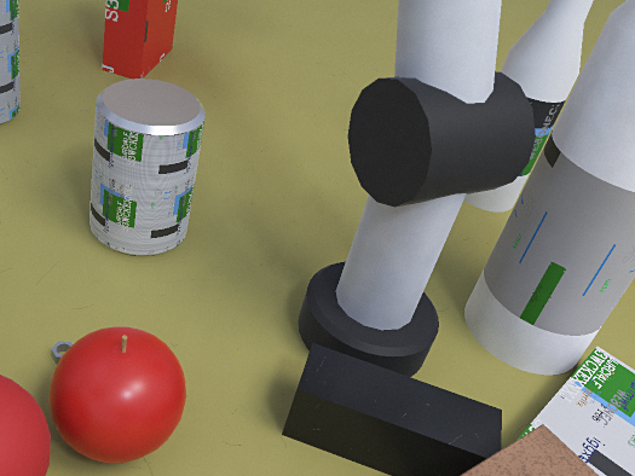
**Of the spot at [563, 29] and the block seen at [390, 421], which has the smaller depth?**
the block seen at [390, 421]

**How far back from the lens is the spot at [319, 170]?**
0.673 m

**Distance of the spot at [310, 442] from the lens?**
0.424 m

**The spot at [198, 437] is how far from the camera?**
0.409 m

**What's nearer the camera in this picture, the spot at [633, 399] or the spot at [357, 82]?**
the spot at [633, 399]

**Depth estimate for the spot at [321, 396], please.**
0.401 m

**Q: distance between the spot at [563, 29] and the block seen at [390, 421]?**
0.366 m

